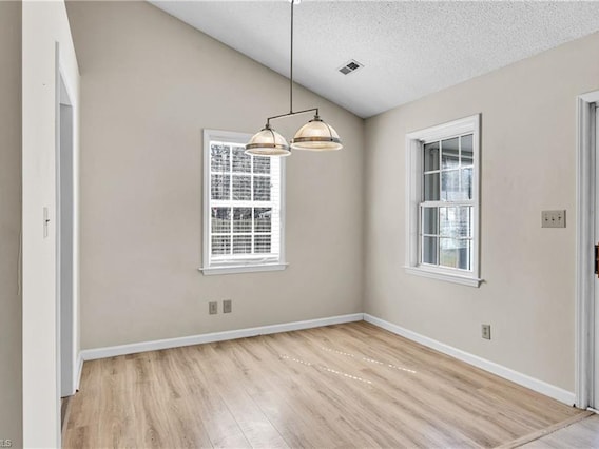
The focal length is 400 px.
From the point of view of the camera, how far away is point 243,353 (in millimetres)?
3859

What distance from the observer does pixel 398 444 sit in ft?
7.64

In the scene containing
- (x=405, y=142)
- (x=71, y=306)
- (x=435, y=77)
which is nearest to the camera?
(x=71, y=306)

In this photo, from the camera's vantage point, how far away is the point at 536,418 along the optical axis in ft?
8.55

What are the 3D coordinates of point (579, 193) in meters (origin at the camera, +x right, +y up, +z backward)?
(1.90, 0.21, -2.71)

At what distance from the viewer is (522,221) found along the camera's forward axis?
3.12m

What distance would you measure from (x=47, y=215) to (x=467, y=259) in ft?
10.9

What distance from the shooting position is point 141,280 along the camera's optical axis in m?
3.92

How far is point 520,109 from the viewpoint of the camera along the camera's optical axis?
3129 millimetres

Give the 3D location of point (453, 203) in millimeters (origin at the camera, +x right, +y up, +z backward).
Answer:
(1485, 198, -3860)

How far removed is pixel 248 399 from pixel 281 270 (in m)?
1.85

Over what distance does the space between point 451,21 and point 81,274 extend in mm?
3708

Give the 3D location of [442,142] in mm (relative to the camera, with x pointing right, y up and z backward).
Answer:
(1438, 823, -4044)

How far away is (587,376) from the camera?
107 inches

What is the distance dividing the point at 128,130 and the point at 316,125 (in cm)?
220

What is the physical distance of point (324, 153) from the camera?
480cm

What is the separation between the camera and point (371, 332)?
4546 mm

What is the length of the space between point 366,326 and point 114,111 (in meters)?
3.55

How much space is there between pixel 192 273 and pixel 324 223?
5.38 ft

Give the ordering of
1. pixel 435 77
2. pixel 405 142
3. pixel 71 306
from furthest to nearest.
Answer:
pixel 405 142 → pixel 435 77 → pixel 71 306

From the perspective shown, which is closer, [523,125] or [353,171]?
[523,125]

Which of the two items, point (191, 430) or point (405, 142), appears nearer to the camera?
point (191, 430)
